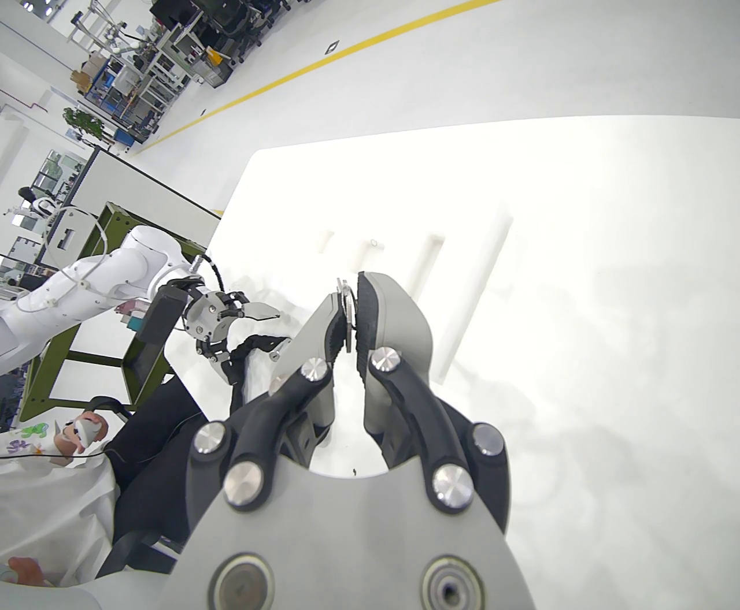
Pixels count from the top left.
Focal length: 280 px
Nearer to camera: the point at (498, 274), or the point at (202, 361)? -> The point at (498, 274).
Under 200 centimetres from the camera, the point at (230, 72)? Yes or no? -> No.
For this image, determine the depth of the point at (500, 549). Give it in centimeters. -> Approx. 4.8 centimetres.
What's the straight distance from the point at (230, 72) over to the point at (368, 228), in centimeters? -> Approx. 471.1 centimetres.
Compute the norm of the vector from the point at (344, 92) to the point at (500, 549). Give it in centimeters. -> Approx. 213.9 centimetres.
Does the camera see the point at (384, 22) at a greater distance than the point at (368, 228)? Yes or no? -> Yes.
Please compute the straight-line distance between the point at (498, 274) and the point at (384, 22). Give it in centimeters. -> Approx. 227.5 centimetres.
